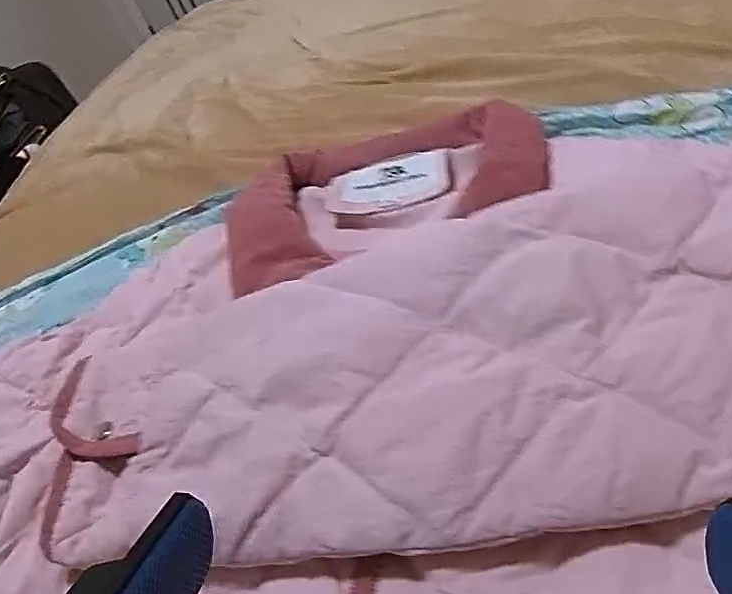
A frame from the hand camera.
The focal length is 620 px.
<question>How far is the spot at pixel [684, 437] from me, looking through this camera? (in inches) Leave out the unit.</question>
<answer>7.7</answer>
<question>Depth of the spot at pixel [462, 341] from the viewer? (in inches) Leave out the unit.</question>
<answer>10.3</answer>
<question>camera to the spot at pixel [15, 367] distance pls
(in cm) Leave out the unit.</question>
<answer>43.3</answer>
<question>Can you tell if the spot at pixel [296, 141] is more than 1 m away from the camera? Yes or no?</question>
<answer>No.</answer>
